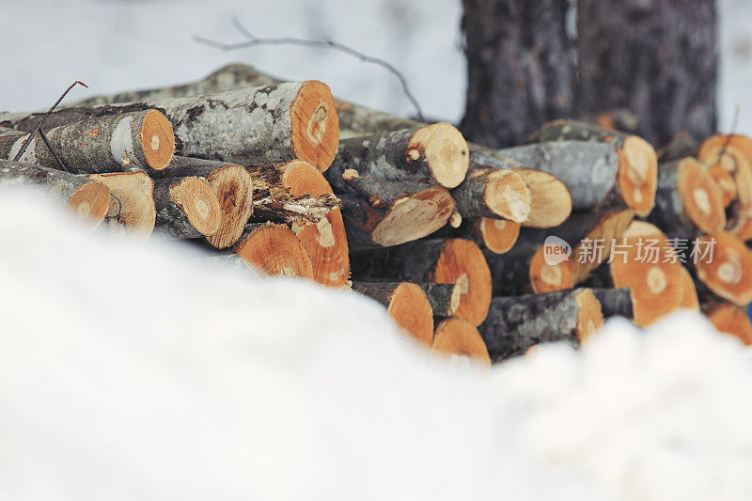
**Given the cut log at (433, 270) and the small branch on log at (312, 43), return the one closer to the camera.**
the cut log

